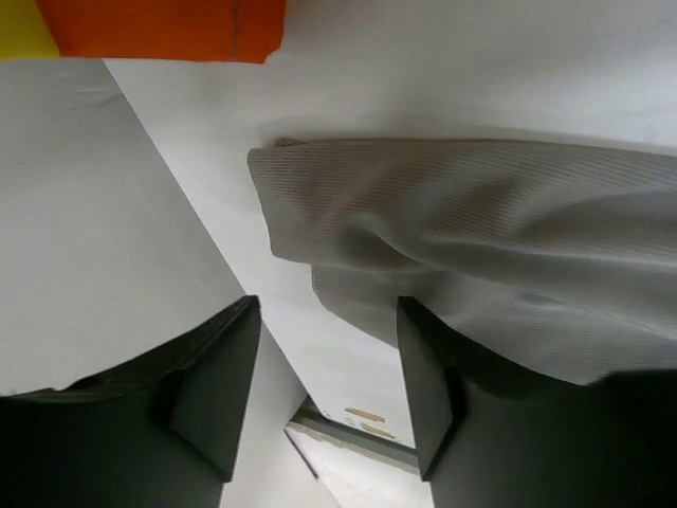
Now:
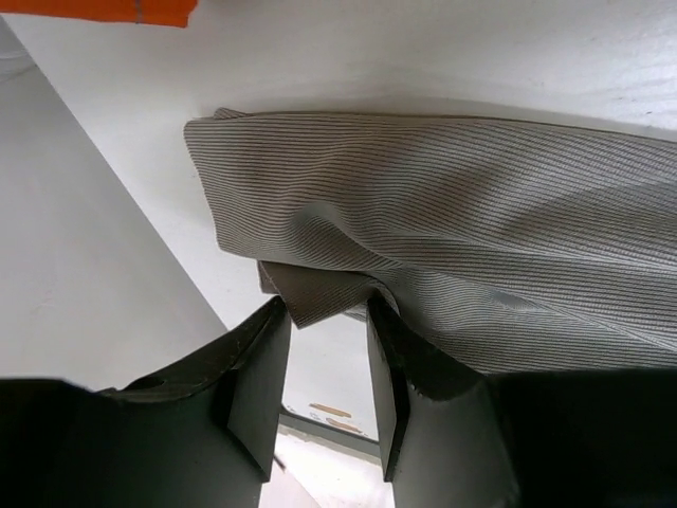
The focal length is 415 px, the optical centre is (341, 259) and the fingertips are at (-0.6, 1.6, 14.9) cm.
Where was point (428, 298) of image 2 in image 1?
[458, 298]
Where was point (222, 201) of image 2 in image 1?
[276, 215]
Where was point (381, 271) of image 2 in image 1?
[415, 271]
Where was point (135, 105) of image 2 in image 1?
[207, 132]
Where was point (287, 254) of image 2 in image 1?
[333, 259]
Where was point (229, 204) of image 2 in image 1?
[282, 218]
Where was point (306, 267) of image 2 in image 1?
[349, 270]
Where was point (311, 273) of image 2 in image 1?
[353, 275]
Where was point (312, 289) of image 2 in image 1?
[353, 290]
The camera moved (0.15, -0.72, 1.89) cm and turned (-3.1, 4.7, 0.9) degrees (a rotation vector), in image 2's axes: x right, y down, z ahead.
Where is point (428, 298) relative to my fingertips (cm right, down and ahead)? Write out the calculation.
In image 1: (458, 298)
Lens distortion: small
With the camera's turn undone = (458, 298) rotated by (3.1, -4.7, -0.9) degrees = (422, 273)
Parallax in y = 273 - 298 = -25 px
Pixels from centre = 273 - 259 = 14 px
Depth = (focal length × move down - pixels from centre × move ahead) / parallax = (415 × (-0.72) - 14 × 1.89) / (-25) = (-298.8 - 26.46) / (-25) = -325.26 / (-25) = 13.0 cm
Right of the camera = (x - centre x) × depth / focal length = (428 - 341) × 13.0 / 415 = 2.7 cm
Down from the camera = (y - centre y) × depth / focal length = (298 - 259) × 13.0 / 415 = 1.2 cm
Offset = (right, down, depth) - fingertips = (2.7, 1.2, 13.0) - (-0.6, 1.6, 14.9) = (3.3, -0.4, -1.9) cm
Between the fingers? maybe
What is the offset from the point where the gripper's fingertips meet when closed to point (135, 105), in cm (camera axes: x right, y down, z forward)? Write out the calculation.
In image 1: (207, 132)
Lens distortion: small
With the camera's turn undone = (207, 132) rotated by (3.1, -4.7, -0.9) degrees = (163, 105)
Parallax in x = 163 - 135 = 28 px
Pixels from centre = 163 - 341 = -178 px
Depth = (focal length × move right - pixels from centre × move ahead) / parallax = (415 × 0.15 - (-178) × 1.89) / 28 = (62.25 - (-336.42)) / 28 = 398.67 / 28 = 14.2 cm
Right of the camera = (x - centre x) × depth / focal length = (135 - 341) × 14.2 / 415 = -7.0 cm
Down from the camera = (y - centre y) × depth / focal length = (105 - 259) × 14.2 / 415 = -5.3 cm
Offset = (right, down, depth) - fingertips = (-7.0, -5.3, 14.2) - (-0.6, 1.6, 14.9) = (-6.4, -6.9, -0.7) cm
Between the fingers? no
